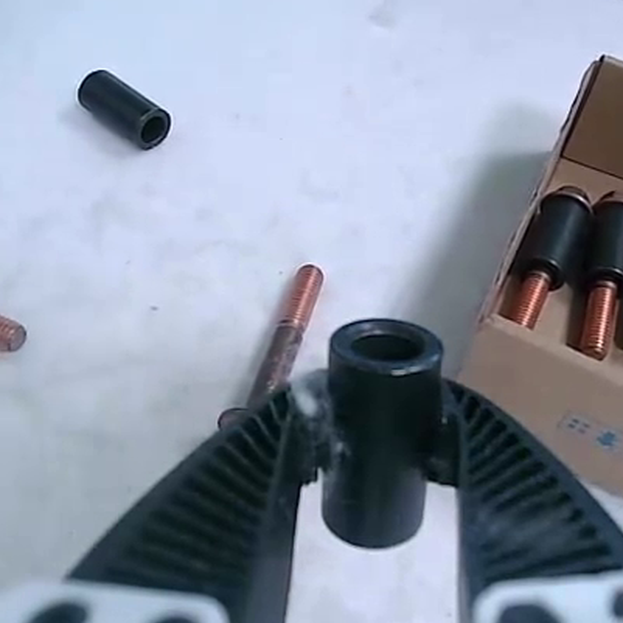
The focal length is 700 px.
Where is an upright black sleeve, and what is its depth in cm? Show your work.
Location: (384, 442)
Opposite edges: (370, 548), (391, 320)
Size in the image = sqrt((391 - 370)**2 + (548 - 320)**2) = 229 px
True size ~ 4.2 cm
Depth = focal length * true size / size in the image = 700 * 4.2 / 229 = 12.8 cm
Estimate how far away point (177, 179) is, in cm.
26.1
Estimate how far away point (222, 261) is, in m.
0.241
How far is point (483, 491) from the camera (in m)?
0.101
